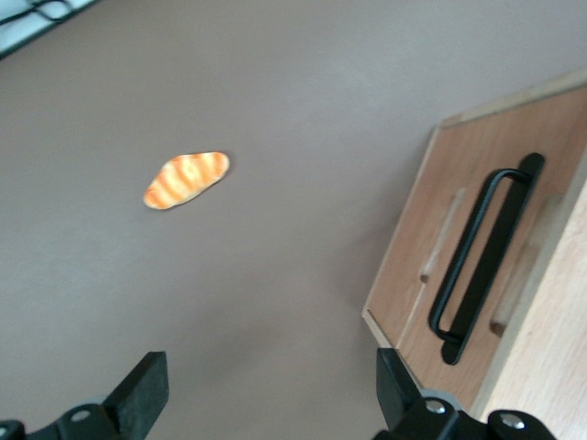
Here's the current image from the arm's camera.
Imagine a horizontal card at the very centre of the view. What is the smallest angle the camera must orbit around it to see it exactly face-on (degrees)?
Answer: 7°
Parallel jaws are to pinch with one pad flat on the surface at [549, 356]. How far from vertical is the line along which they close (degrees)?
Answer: 1°
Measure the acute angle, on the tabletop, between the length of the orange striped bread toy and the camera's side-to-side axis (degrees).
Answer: 33°
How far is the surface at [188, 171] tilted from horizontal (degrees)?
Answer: 13°
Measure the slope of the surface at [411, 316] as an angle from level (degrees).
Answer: 88°
